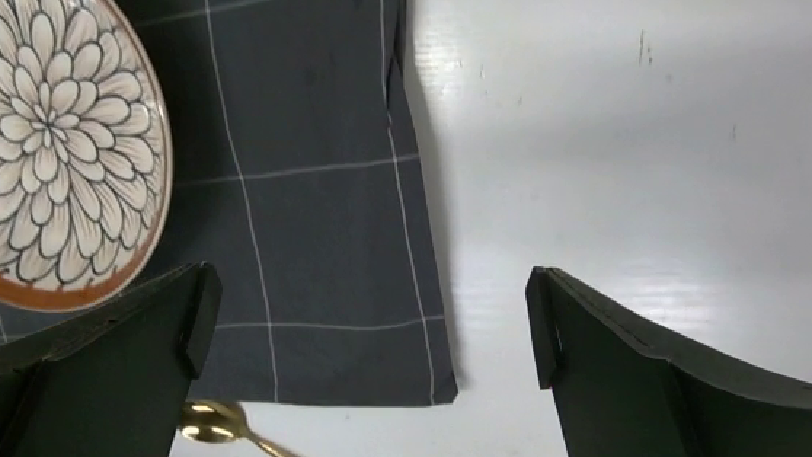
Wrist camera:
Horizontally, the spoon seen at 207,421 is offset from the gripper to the left.
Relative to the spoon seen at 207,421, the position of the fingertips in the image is higher.
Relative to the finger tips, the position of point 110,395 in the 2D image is lower.
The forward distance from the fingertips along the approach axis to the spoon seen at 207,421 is 46 millimeters.
